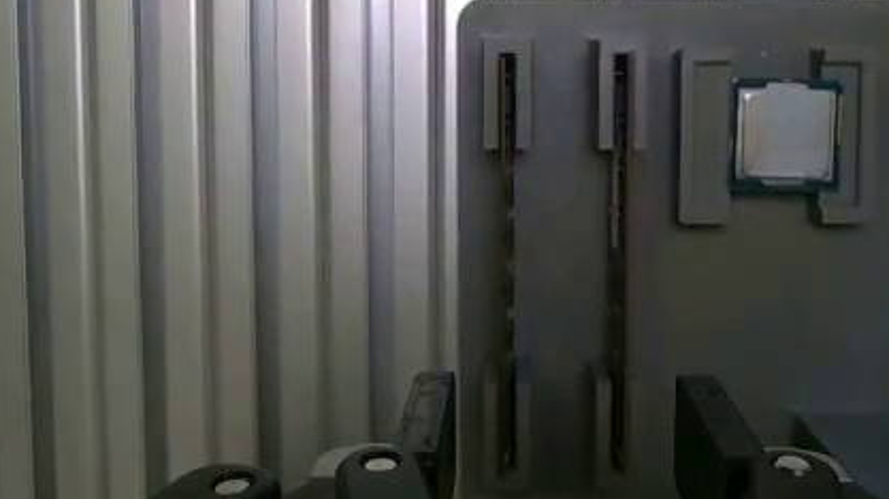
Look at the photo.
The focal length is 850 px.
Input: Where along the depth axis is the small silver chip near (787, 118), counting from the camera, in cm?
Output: Close to 27.3 centimeters.
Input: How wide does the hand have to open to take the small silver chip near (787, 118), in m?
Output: 0.033 meters
